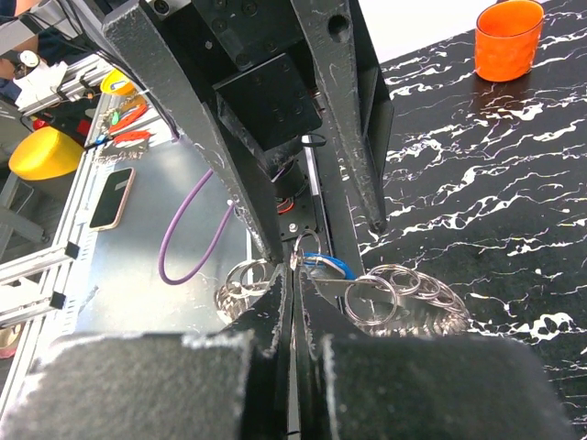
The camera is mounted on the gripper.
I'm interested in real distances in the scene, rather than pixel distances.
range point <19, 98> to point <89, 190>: 25.4 inches
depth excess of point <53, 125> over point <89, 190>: 28.7 inches
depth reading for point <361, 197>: 5.7 inches
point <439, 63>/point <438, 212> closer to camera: point <438, 212>
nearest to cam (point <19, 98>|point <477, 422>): point <477, 422>
